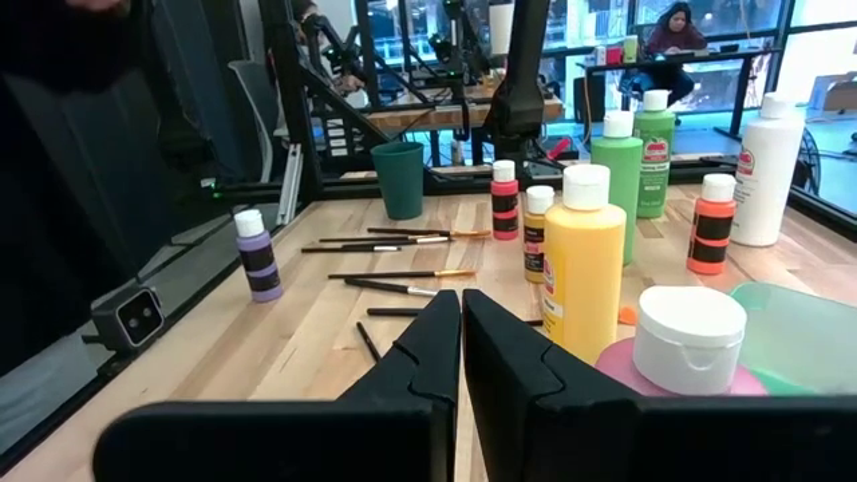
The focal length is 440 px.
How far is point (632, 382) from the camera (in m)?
0.132
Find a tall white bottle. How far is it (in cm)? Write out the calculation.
Location: (774, 131)
Endpoints: (747, 245), (782, 98)
Span in the image = √((782 − 747)² + (245 − 98)²) = 151 px
Real span ≈ 15.9 cm
Depth = focal length × real span / span in the image = 440 × 15.9 / 151 = 46.3 cm
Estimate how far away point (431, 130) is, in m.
1.861
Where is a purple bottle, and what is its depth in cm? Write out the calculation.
Location: (255, 238)
Endpoints: (246, 210), (268, 300)
Span in the image = √((268 − 246)² + (300 − 210)²) = 93 px
Real span ≈ 10.2 cm
Depth = focal length × real span / span in the image = 440 × 10.2 / 93 = 48.3 cm
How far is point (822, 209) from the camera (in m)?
0.531
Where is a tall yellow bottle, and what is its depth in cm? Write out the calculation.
Location: (584, 221)
Endpoints: (545, 261), (621, 267)
Span in the image = √((621 − 545)² + (267 − 261)²) = 76 px
Real span ≈ 4.7 cm
Depth = focal length × real span / span in the image = 440 × 4.7 / 76 = 27.2 cm
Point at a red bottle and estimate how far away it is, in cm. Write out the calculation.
Location: (504, 185)
Endpoints: (503, 161), (506, 238)
Span in the image = √((506 − 503)² + (238 − 161)²) = 77 px
Real span ≈ 10.1 cm
Depth = focal length × real span / span in the image = 440 × 10.1 / 77 = 57.7 cm
